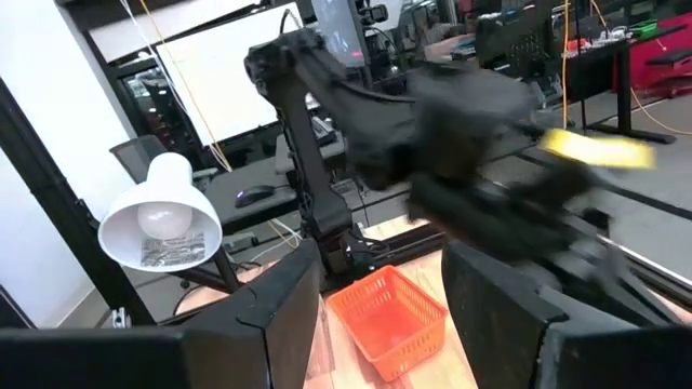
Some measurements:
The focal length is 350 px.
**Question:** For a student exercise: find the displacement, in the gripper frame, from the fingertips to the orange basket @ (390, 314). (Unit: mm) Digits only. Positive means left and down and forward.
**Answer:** [-46, 299, 333]

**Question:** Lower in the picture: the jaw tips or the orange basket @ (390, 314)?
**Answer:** the orange basket @ (390, 314)

